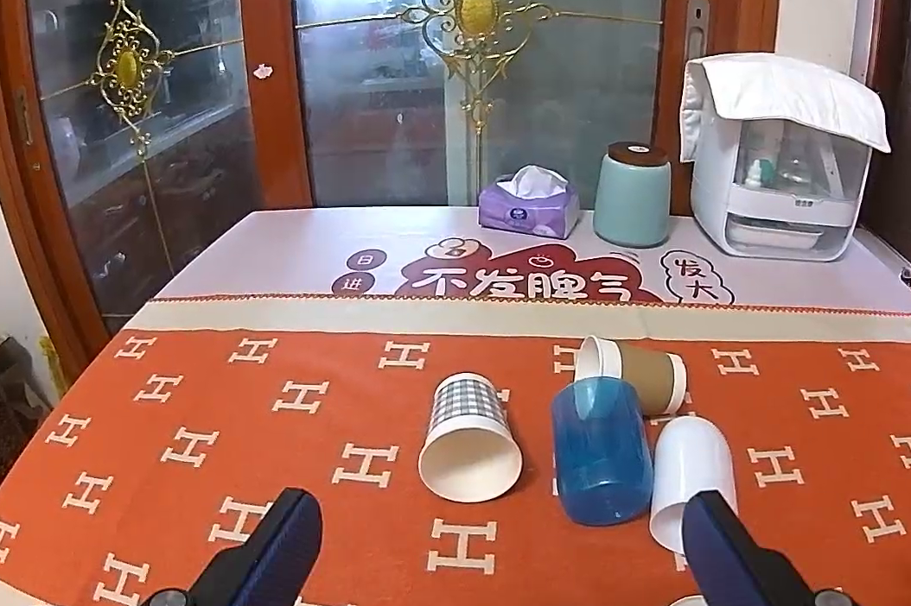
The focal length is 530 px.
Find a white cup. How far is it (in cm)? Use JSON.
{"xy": [692, 458], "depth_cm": 35.3}
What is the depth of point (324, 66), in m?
0.771
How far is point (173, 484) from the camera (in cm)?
38.7
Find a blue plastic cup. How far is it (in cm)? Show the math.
Position in the image: (596, 419)
Edge pixels: (555, 454), (648, 447)
Size in pixels = sqrt((648 - 555)^2 + (454 - 447)^2) = 93 px
Actual size: about 6.8 cm
Distance = focal length * actual size / size in pixels = 530 * 6.8 / 93 = 38.8 cm
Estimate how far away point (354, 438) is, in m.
0.447
